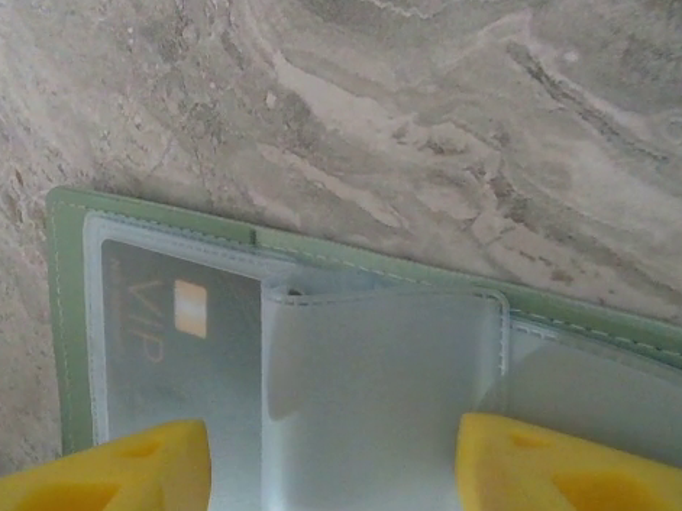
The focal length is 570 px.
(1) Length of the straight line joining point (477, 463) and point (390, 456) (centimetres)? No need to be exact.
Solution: 2
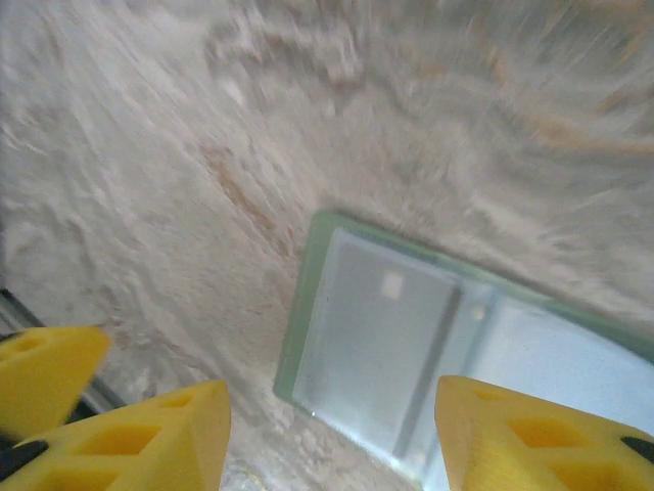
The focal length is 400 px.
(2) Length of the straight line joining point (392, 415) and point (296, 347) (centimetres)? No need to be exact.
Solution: 6
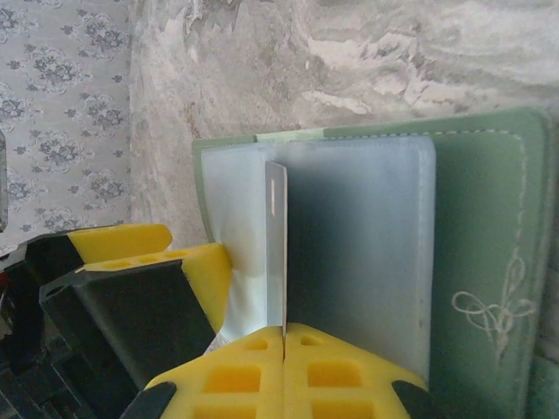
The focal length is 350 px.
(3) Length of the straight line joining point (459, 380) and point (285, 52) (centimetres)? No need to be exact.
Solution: 11
